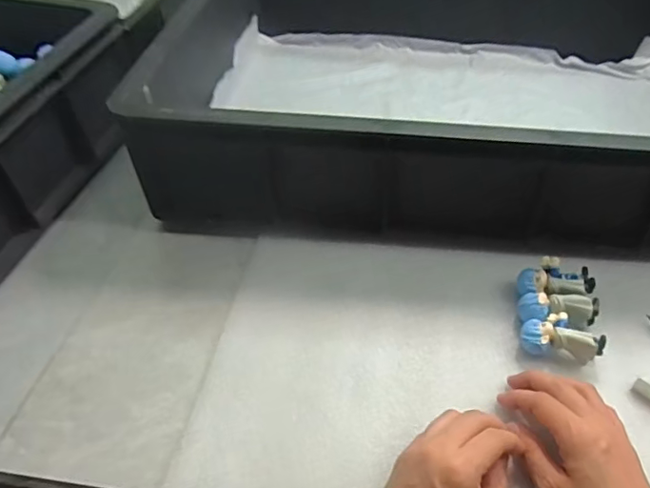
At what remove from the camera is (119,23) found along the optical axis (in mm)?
629

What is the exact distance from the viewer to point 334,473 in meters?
0.361

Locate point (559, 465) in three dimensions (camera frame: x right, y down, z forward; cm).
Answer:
(15.0, 14.2, 32.2)

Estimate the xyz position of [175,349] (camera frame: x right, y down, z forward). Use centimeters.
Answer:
(-11.8, 8.5, 44.6)

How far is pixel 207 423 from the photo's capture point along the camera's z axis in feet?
1.294

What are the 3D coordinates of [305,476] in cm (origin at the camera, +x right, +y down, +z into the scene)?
(-1.3, 15.8, 36.2)

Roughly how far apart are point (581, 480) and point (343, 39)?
26.35 inches

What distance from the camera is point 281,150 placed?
0.460m

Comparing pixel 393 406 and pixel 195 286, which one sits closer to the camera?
pixel 393 406

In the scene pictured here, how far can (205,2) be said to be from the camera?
0.623 m

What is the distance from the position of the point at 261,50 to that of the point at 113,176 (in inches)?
10.86

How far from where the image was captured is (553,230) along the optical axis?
18.69 inches

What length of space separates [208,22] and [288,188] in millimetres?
252

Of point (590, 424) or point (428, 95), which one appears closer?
point (590, 424)

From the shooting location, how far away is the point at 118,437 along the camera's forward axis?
397 mm

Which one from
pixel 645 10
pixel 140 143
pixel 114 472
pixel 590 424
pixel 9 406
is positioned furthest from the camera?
pixel 645 10

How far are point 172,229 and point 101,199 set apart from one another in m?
0.105

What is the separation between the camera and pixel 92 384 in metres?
0.429

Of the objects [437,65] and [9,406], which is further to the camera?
[437,65]

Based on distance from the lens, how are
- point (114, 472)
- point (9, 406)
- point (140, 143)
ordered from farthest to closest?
point (140, 143), point (9, 406), point (114, 472)

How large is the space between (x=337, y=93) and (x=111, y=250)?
337 millimetres

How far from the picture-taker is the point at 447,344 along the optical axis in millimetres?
431

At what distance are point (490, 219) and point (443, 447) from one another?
0.788 ft
